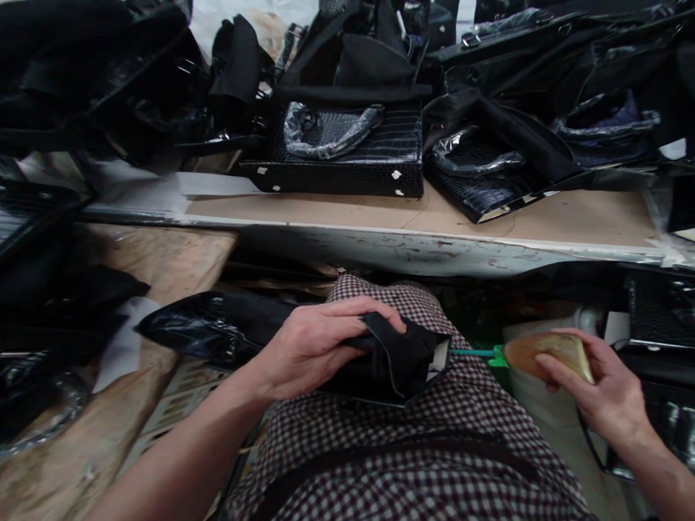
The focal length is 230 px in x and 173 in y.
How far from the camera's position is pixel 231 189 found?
41.0cm

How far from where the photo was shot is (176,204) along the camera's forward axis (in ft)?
1.479

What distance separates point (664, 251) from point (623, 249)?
55 mm

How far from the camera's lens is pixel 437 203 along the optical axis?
327 millimetres

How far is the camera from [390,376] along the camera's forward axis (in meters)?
0.171

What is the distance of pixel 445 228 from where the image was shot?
30.4 cm

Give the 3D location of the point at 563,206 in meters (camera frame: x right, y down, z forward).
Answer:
(0.314, -0.106, 0.265)

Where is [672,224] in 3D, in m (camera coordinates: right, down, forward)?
(0.417, -0.062, 0.199)

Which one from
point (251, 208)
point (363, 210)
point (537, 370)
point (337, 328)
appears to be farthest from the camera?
point (251, 208)

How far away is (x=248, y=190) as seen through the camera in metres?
0.397

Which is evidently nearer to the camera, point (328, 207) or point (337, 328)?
point (337, 328)

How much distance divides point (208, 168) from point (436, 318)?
544 mm

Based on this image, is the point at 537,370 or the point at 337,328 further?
the point at 537,370

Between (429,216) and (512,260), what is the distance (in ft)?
0.565

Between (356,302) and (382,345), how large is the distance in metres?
0.047

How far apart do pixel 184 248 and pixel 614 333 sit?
72.8 cm

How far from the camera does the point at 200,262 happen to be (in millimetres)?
418

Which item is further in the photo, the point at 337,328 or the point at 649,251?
the point at 649,251

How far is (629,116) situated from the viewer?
9.91 inches

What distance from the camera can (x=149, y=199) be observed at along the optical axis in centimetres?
47.7

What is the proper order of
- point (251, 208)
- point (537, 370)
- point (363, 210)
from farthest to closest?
point (251, 208), point (363, 210), point (537, 370)

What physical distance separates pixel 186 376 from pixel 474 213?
0.547 m

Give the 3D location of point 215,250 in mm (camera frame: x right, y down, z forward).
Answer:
(-202, -23, 424)
